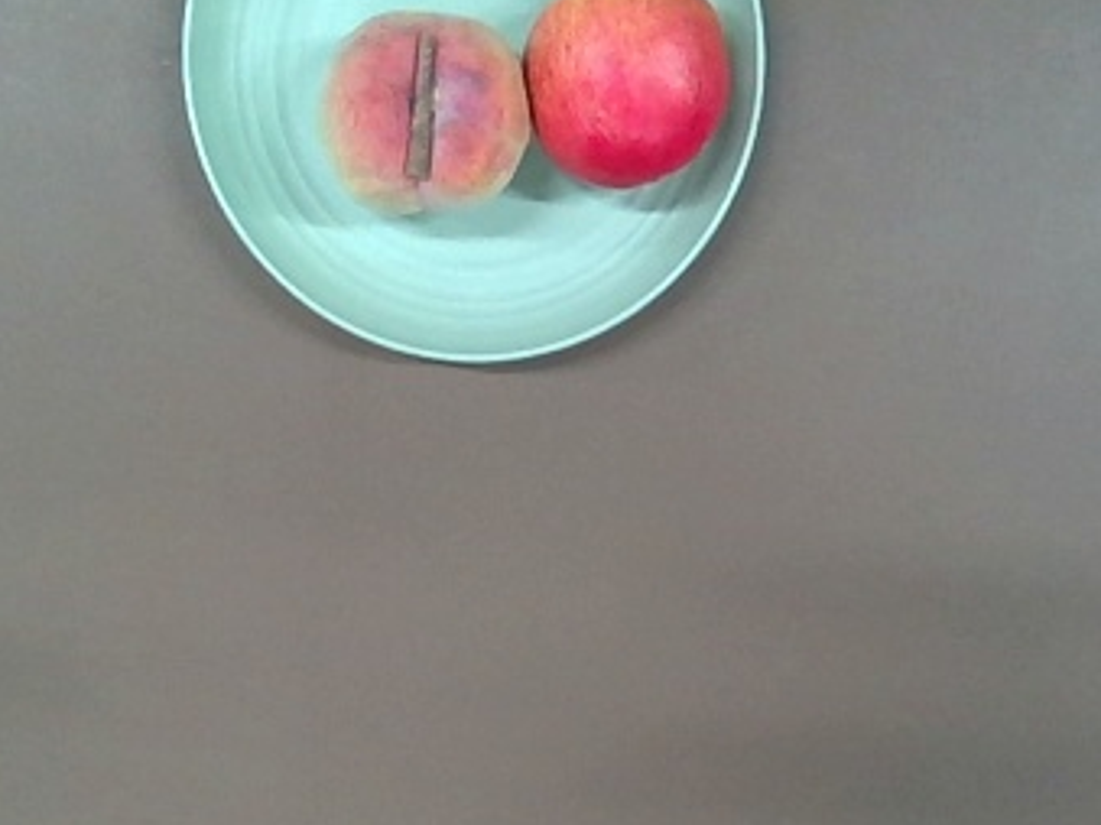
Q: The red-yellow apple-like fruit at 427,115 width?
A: Approximately 7.4 cm.
